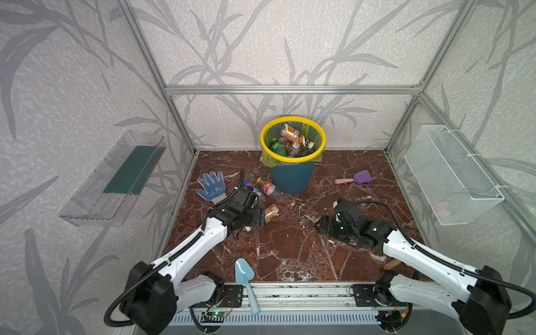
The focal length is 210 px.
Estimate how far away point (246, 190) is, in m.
0.647
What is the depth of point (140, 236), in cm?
83.2
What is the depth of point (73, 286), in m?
0.565
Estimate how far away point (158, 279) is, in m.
0.400
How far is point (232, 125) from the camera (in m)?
1.157
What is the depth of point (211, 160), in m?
1.197
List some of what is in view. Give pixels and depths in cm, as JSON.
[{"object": "small circuit board", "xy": [209, 316], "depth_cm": 73.5}, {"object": "purple pink toy scoop", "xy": [361, 177], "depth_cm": 110.3}]
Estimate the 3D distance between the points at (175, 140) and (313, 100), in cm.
76.8
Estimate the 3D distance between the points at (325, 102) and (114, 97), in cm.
88.1
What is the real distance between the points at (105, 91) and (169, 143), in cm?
40.1
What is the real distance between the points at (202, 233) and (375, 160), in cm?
102.8
